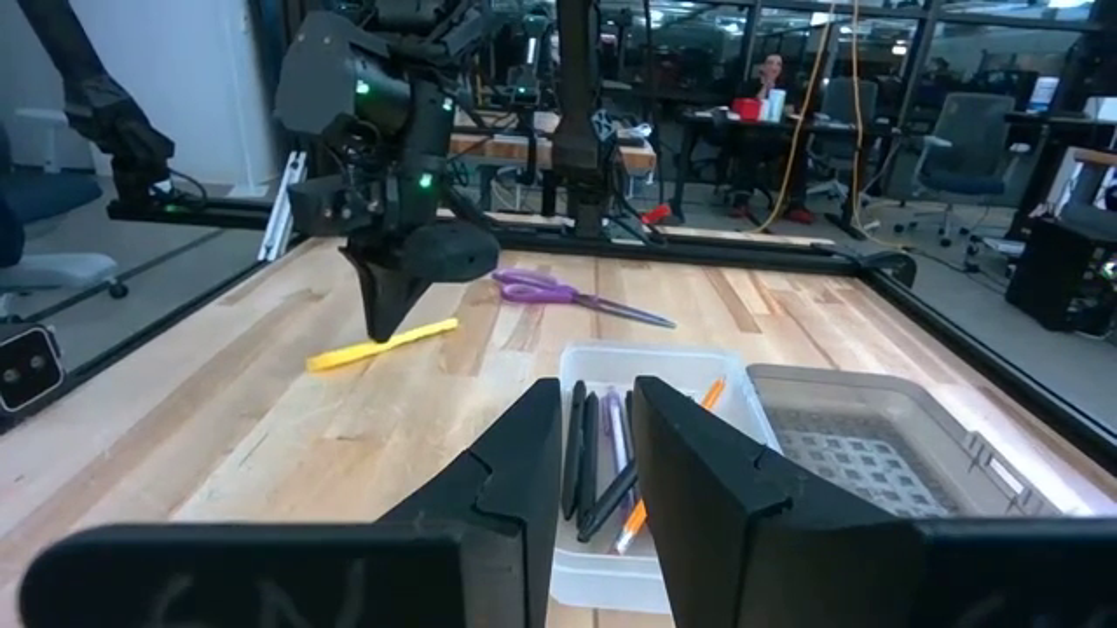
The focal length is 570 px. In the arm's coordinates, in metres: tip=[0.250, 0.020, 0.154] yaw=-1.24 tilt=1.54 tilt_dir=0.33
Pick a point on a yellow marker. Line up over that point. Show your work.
Yellow marker: at (335, 358)
Going straight down, the gripper lands: below the picture
Gap right in the picture ≈ -0.186 m
Gap up in the picture ≈ 0.317 m
Picture right, in the arm's axes = (cos(yaw), sin(yaw)) = (cos(-1.24), sin(-1.24)) = (0.325, -0.946)
Picture up, in the arm's axes = (-sin(yaw), cos(yaw)) = (0.946, 0.325)
Move = gap right · picture right + gap up · picture up = -0.186 · (0.325, -0.946) + 0.317 · (0.946, 0.325) = (0.239, 0.279) m
Goal = tip + move = (0.250, 0.020) + (0.239, 0.279) = (0.489, 0.299) m
Distance to move = √(0.239² + 0.279²) = 0.367 m
Already lined up (within 0.02 m)? 0.367 ≥ 0.02, so no
